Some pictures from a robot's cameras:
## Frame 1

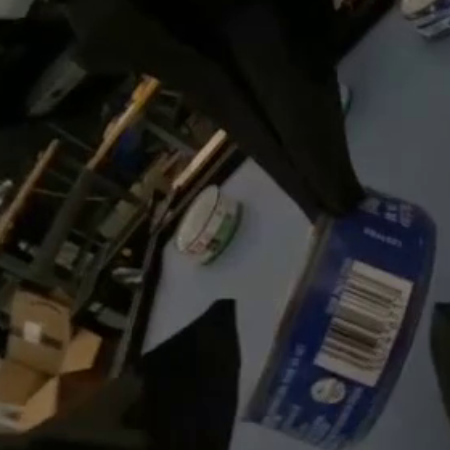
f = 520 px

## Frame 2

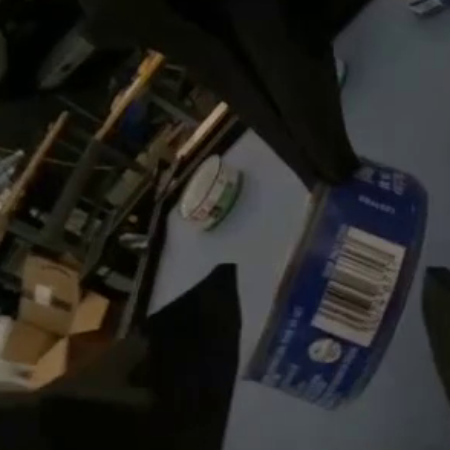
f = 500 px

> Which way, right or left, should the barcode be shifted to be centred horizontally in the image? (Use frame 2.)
Left
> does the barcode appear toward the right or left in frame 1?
Right
